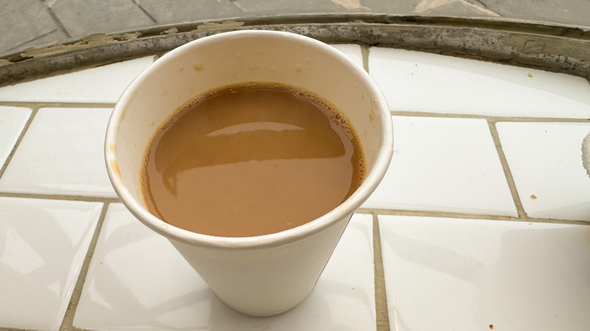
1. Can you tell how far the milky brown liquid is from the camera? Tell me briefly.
21.7 centimeters.
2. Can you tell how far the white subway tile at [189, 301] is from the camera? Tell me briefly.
25.7 centimeters.
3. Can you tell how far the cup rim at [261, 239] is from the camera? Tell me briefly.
16.6 centimeters.
